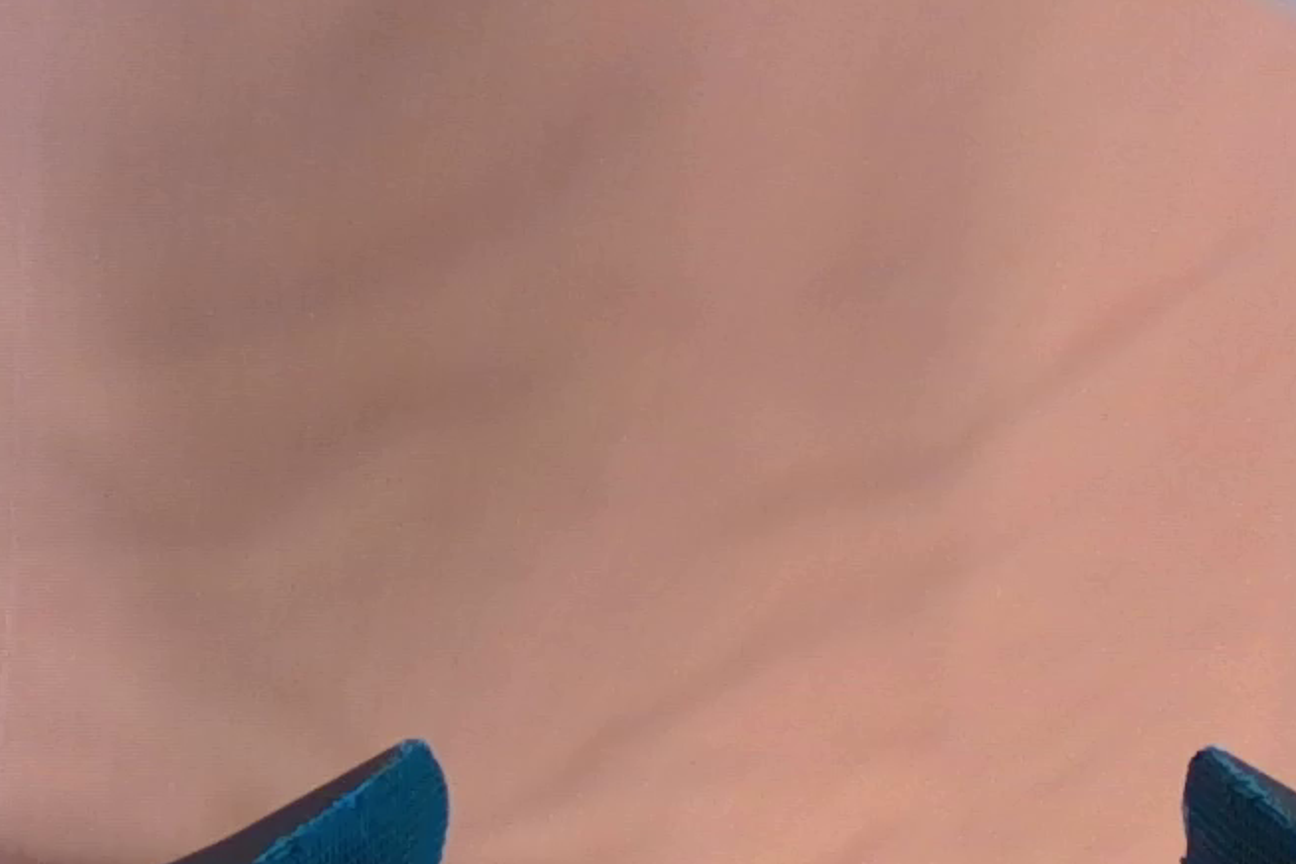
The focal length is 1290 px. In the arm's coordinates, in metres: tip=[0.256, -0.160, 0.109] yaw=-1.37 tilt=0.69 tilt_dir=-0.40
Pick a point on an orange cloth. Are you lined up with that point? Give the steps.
Orange cloth: at (793, 359)
Spot straight below the gripper: (584, 559)
Error right in the picture ≈ 0.041 m
Error up in the picture ≈ 0.035 m
Picture right, in the arm's axes = (cos(yaw), sin(yaw)) = (cos(-1.37), sin(-1.37)) = (0.199, -0.980)
Picture up, in the arm's axes = (-sin(yaw), cos(yaw)) = (0.980, 0.199)
Move = error right × picture right + error up × picture up = 0.041 × (0.199, -0.980) + 0.035 × (0.980, 0.199) = (0.042, -0.033) m
Goal = tip + move = (0.256, -0.160) + (0.042, -0.033) = (0.298, -0.193) m
Length of the move = √(0.042² + (-0.033)²) = 0.053 m
Lined up (within 0.02 m)? 0.053 ≥ 0.02, so no
